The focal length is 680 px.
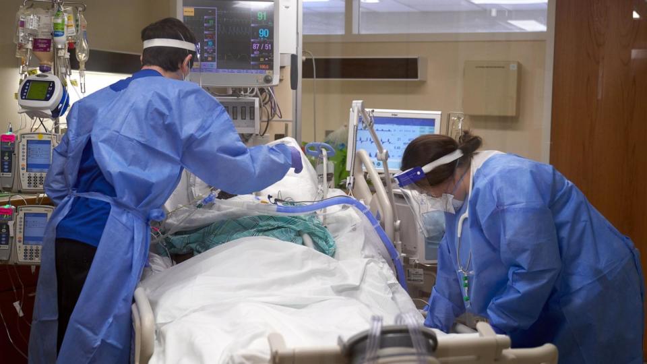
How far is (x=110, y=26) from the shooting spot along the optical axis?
4.97 meters

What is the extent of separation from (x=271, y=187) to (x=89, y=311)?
1.13 metres

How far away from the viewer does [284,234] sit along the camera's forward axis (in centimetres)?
258

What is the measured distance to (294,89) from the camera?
4.11 metres

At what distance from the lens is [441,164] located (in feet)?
6.66

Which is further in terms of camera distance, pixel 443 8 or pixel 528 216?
pixel 443 8

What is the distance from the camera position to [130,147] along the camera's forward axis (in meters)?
2.26

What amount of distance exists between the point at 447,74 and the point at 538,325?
3183 millimetres

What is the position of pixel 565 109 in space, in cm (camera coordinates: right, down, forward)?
(154, -46, 432)

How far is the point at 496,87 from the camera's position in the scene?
4.74m

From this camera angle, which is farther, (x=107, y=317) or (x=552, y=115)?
(x=552, y=115)

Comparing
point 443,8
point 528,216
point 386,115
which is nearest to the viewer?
point 528,216

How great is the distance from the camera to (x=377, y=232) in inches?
108

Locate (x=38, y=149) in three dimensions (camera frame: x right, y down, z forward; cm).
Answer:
(-129, -14, 307)

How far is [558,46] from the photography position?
14.3 feet

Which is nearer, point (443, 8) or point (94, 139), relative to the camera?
point (94, 139)

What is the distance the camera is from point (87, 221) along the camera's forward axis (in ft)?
7.65

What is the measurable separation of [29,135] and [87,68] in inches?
67.2

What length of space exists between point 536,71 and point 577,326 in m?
2.94

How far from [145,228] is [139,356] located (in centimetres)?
58

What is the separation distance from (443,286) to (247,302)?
73 cm

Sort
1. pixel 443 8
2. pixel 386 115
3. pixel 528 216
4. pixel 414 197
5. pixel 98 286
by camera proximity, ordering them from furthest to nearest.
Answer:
pixel 443 8 → pixel 386 115 → pixel 414 197 → pixel 98 286 → pixel 528 216

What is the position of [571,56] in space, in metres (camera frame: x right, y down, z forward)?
(1.56, -0.79, 4.27)
